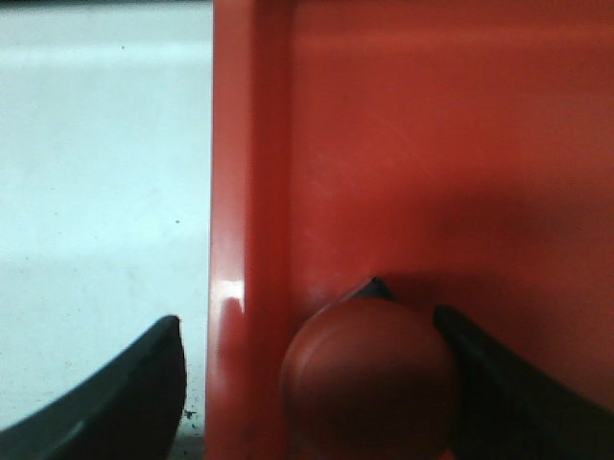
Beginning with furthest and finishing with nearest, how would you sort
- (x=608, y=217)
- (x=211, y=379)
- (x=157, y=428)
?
(x=608, y=217) > (x=211, y=379) > (x=157, y=428)

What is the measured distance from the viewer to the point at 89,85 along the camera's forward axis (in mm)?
195

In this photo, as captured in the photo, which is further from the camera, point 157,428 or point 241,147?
point 241,147

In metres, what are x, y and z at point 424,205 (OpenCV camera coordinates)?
(0.046, -0.005, 0.179)

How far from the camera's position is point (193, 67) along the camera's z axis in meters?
0.19

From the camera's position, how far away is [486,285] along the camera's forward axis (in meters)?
0.17

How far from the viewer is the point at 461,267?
0.18 m

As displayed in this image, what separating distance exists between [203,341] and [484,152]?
5.05 inches

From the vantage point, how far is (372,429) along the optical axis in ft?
0.31

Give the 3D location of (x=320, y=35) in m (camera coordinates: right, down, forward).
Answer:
(0.007, -0.072, 0.187)

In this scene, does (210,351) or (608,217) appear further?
(608,217)

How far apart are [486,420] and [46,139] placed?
0.19 metres

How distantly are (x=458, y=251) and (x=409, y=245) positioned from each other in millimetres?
18

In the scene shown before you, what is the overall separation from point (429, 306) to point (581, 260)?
2.25 inches

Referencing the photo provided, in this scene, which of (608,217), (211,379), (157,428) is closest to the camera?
(157,428)

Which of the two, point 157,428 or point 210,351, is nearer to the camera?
point 157,428

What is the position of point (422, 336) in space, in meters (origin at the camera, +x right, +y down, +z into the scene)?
(0.025, 0.025, 0.099)

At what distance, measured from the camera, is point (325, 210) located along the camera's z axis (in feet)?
0.60

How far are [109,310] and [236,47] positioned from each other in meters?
0.11

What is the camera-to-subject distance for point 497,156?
179mm

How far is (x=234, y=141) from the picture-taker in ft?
0.51

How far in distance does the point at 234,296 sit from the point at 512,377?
0.293 ft

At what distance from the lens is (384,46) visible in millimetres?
185
